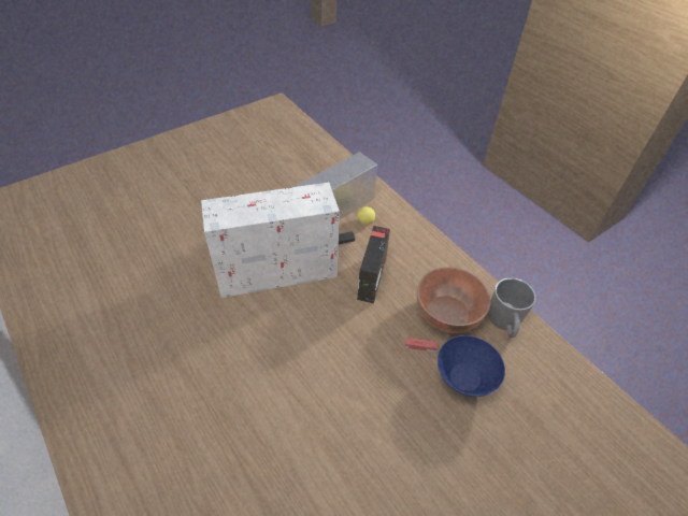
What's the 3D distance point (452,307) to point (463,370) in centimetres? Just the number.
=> 14.4
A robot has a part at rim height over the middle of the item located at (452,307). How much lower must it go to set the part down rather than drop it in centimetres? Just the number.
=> 5.9
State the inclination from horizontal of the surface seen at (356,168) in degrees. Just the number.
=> 1
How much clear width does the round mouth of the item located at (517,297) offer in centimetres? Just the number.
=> 7.3
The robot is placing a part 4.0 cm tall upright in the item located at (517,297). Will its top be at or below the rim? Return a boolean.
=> true
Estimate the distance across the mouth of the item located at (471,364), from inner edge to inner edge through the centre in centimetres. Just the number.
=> 11.9
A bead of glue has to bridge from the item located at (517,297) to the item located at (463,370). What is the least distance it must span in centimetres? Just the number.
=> 5.6
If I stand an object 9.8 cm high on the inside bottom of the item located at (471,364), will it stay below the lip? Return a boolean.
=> false
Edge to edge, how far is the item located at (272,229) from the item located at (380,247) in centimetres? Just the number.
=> 5.6
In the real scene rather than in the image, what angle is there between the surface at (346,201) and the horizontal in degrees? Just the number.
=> 90
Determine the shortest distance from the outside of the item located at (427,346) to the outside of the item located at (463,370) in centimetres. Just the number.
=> 2.6
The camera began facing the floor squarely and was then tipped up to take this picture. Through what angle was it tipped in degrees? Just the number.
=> 41
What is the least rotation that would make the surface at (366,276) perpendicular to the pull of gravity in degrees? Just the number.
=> 89
